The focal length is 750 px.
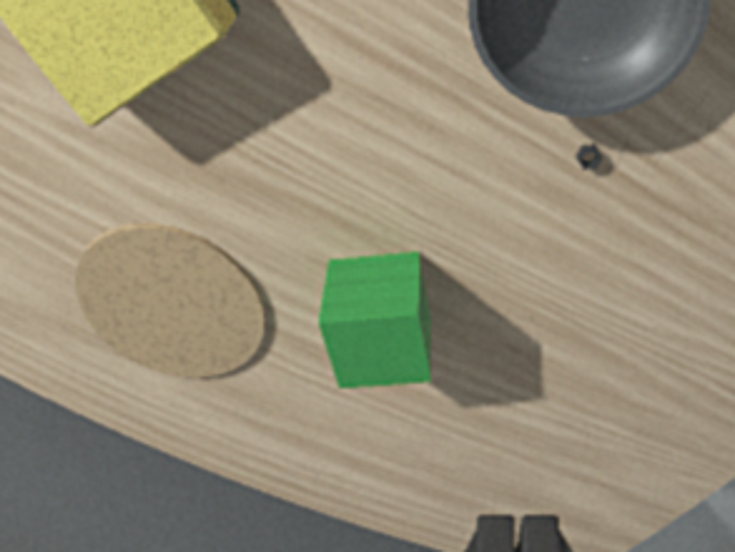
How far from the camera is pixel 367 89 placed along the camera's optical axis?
28.6 centimetres

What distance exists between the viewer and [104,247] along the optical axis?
34.4cm

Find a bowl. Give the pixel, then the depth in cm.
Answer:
(588, 1), 25.0 cm

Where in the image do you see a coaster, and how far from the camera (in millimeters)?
(169, 299), 362 millimeters

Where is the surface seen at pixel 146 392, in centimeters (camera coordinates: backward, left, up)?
(-41.7, 12.8, -6.8)

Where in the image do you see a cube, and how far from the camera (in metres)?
(377, 319), 0.307 metres

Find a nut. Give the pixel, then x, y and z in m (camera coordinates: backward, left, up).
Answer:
(588, 164), at (-0.296, -0.091, 0.046)

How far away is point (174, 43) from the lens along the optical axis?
0.250 meters

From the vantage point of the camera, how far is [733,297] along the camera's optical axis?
0.343m

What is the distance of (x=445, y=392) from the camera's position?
0.397 m

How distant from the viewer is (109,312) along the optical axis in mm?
372

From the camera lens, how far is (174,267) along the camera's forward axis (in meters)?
0.348

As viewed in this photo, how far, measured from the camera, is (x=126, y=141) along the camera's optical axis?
31.0 cm
